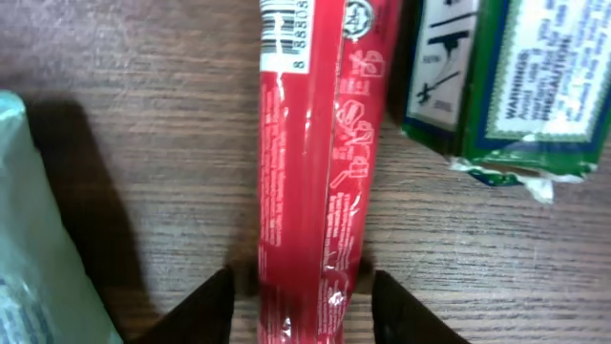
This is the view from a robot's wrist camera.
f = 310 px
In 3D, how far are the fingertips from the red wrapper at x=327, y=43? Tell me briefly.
The separation between the fingertips and the red wrapper at x=327, y=43 measures 0.069 m.
